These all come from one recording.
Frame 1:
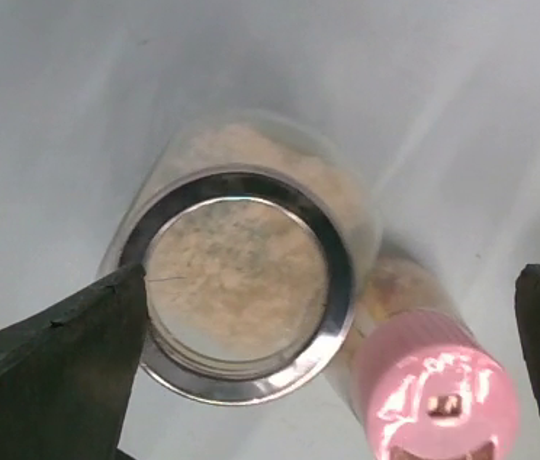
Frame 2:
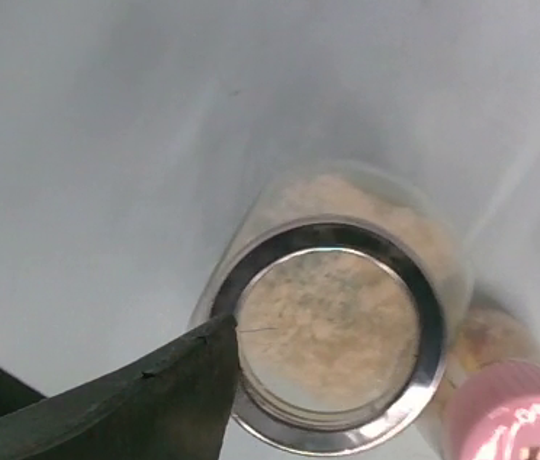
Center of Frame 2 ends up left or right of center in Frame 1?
left
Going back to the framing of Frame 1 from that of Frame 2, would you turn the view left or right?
right
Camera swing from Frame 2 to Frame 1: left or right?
right
